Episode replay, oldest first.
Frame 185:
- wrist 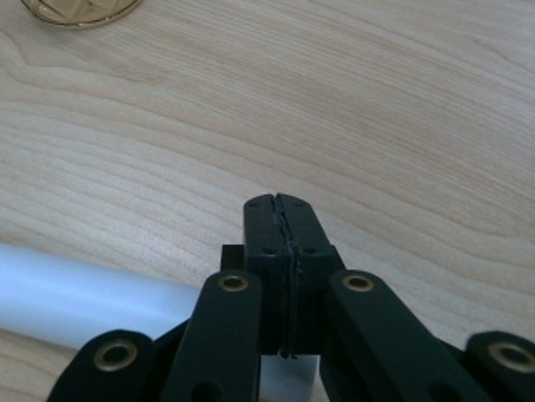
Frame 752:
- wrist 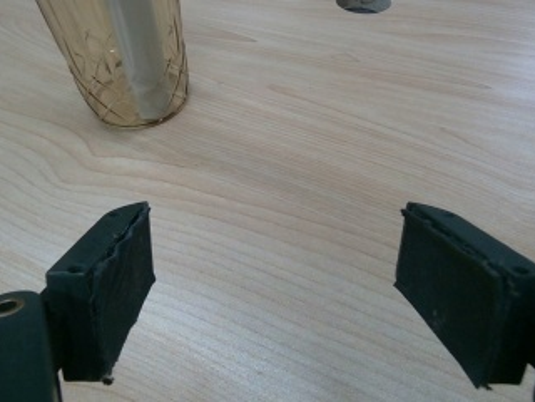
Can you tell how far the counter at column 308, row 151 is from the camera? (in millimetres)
220 mm.
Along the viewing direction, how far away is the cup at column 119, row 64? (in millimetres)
199 mm.
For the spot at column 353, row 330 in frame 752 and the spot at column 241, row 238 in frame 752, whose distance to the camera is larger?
The spot at column 241, row 238 in frame 752.
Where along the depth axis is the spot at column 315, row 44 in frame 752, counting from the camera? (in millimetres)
293 mm.
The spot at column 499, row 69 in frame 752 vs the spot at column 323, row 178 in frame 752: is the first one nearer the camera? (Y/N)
N.
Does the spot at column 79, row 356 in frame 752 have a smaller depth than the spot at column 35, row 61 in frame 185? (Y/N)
Y.
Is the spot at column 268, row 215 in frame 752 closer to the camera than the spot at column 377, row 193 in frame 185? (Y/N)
N.
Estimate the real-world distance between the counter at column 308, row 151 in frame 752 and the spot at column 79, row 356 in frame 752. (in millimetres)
175 mm.
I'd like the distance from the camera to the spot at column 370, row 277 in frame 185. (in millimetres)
77 mm.
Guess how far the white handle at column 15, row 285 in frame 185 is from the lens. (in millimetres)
109 mm.
